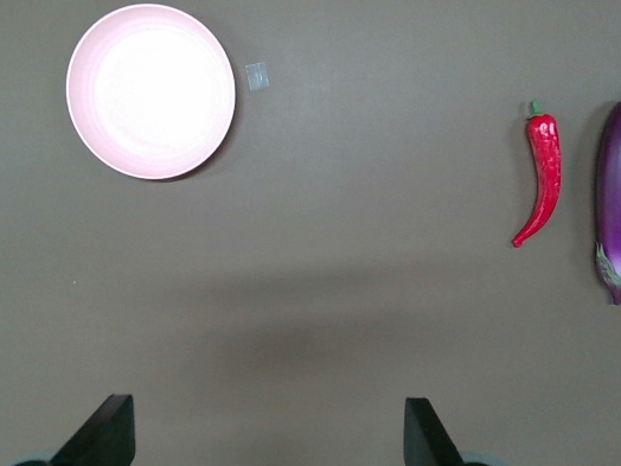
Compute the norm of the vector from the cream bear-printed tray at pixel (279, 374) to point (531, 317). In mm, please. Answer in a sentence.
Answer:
I can't tell, because I don't see any cream bear-printed tray.
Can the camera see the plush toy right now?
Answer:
no
Find a pale pink plate. Give the pixel, then the depth in mm.
Answer:
(151, 90), 540 millimetres
Where in the image do you see the chili, and how far from the camera (in mm)?
Answer:
(542, 178), 555 millimetres
